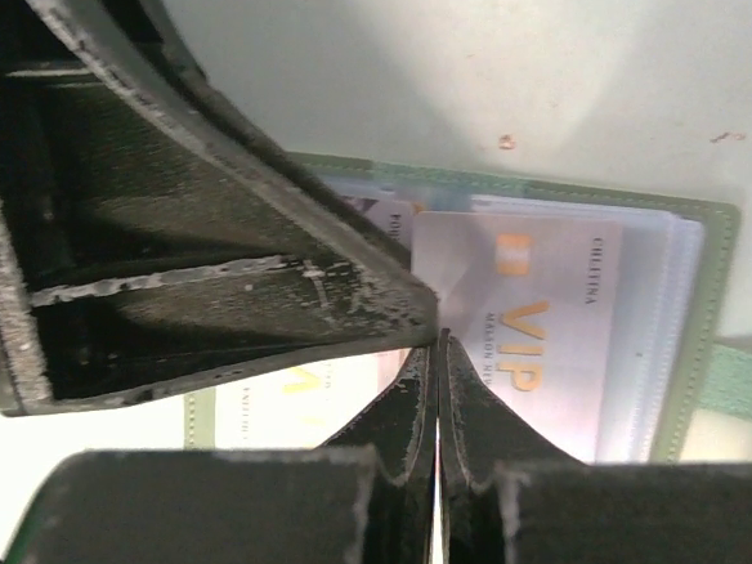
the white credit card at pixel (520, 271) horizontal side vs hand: right
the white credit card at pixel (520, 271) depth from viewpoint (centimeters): 16.3
